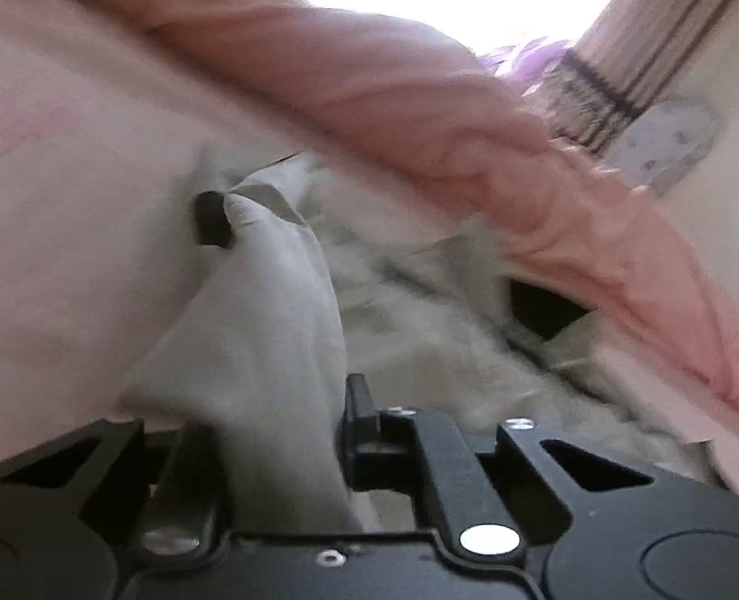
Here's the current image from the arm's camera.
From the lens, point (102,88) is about 34.1 cm away.
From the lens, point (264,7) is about 49.4 cm away.
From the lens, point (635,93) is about 226.5 cm away.
